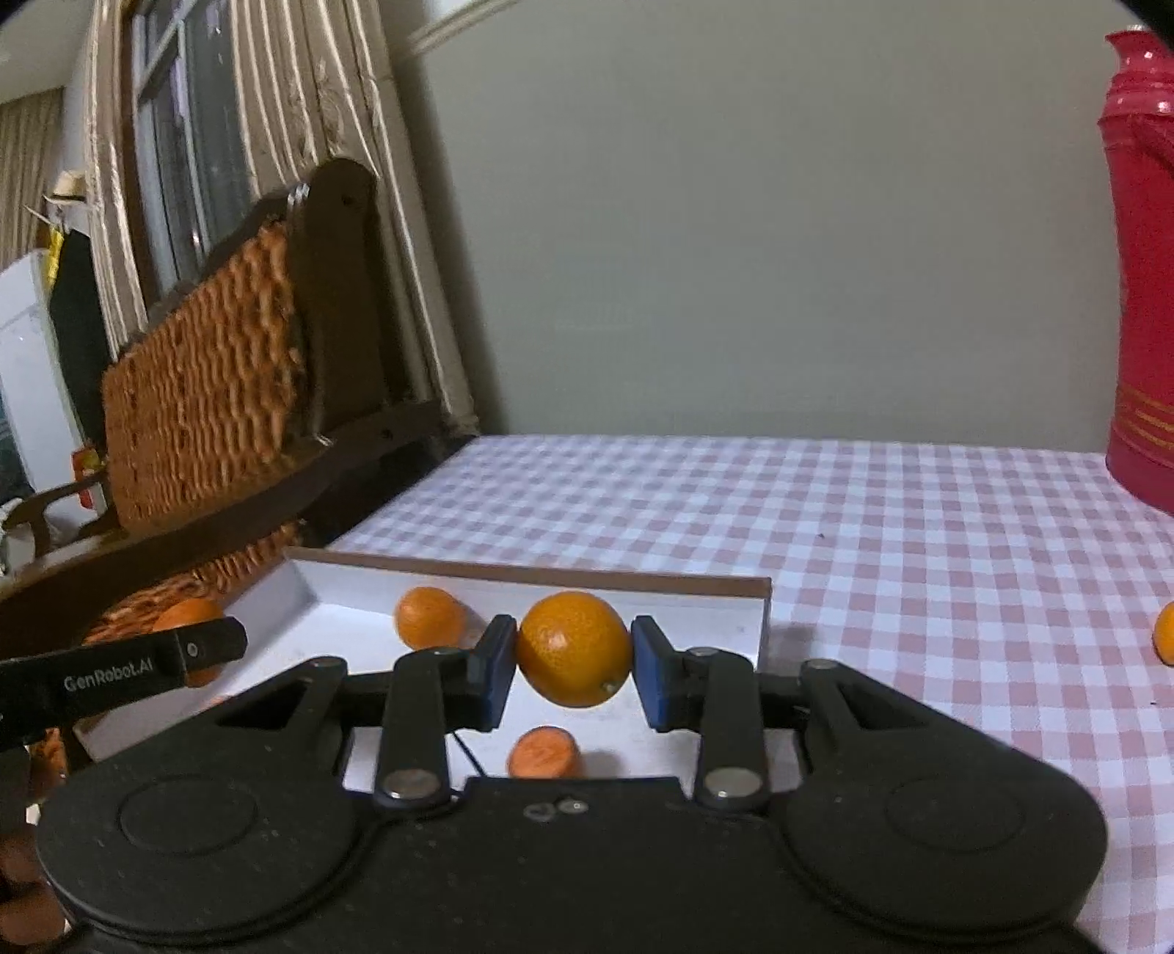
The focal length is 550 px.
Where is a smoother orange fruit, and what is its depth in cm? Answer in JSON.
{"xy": [574, 648], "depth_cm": 12.9}
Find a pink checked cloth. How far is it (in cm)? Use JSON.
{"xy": [881, 529], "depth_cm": 31.7}
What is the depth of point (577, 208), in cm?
52.4
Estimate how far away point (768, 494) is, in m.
0.391
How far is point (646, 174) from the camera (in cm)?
46.9
